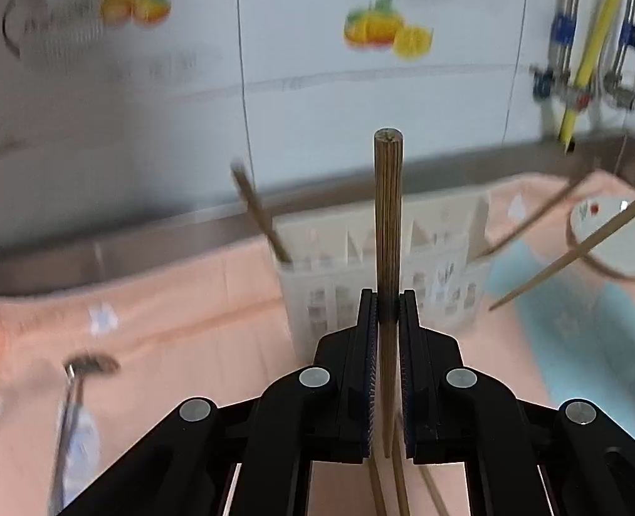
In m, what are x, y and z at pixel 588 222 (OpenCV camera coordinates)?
(0.403, -0.043, 0.473)

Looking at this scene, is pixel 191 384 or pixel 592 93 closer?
pixel 191 384

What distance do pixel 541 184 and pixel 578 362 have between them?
0.270 meters

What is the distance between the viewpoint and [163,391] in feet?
1.140

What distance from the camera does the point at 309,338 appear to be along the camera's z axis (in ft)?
1.083

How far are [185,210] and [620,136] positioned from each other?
2.271 ft

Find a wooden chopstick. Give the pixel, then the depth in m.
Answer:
[388,225], 0.108 m

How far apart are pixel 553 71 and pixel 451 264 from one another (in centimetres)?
31.9

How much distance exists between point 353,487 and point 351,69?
0.380m

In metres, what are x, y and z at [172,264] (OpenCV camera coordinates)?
(-0.156, 0.010, 0.394)

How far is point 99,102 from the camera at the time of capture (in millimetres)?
295

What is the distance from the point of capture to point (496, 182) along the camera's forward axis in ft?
1.523

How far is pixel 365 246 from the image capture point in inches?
13.48

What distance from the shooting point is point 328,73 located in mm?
343

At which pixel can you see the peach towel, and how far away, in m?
(185,320), 0.400 m

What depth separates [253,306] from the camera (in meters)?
0.417

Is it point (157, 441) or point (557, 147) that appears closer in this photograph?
point (157, 441)

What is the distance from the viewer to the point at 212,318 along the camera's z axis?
40.7 cm

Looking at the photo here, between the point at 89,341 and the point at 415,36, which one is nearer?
the point at 415,36
